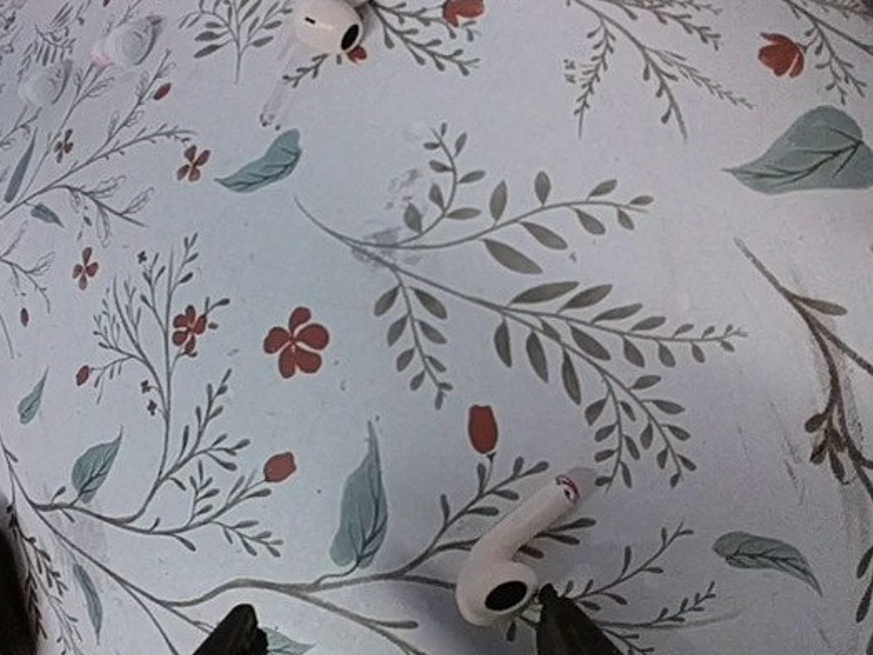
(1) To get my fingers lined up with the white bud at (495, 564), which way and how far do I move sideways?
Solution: It's 1.7 centimeters to the right.
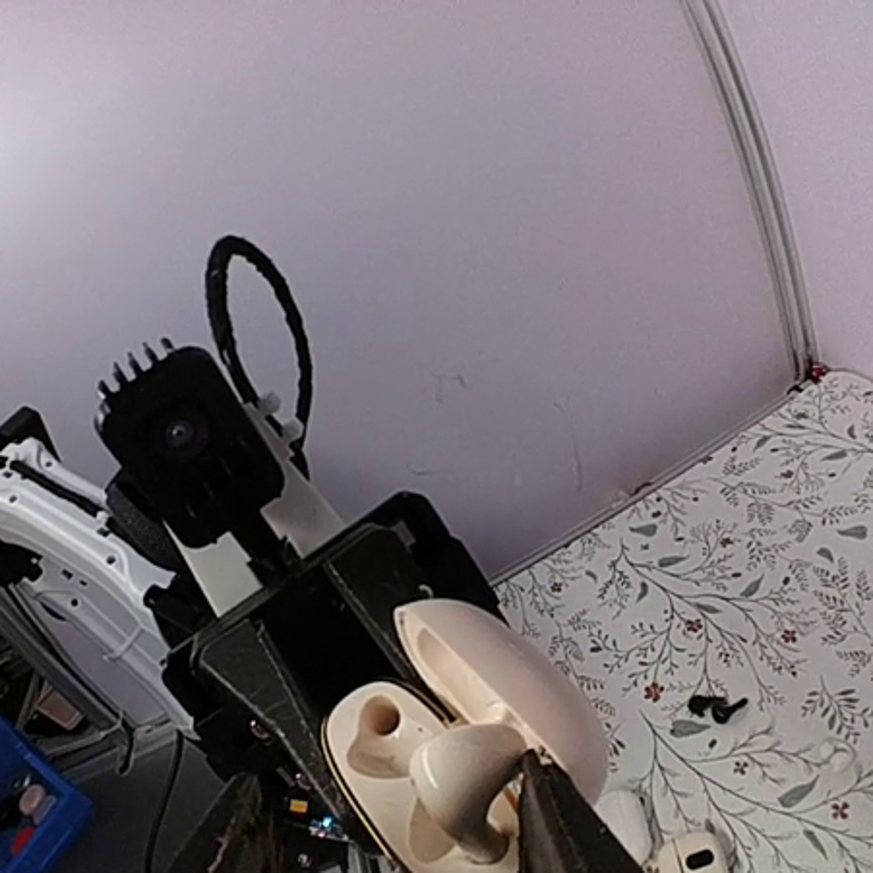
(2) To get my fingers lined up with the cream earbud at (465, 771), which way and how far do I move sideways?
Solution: It's 1.0 centimeters to the right.
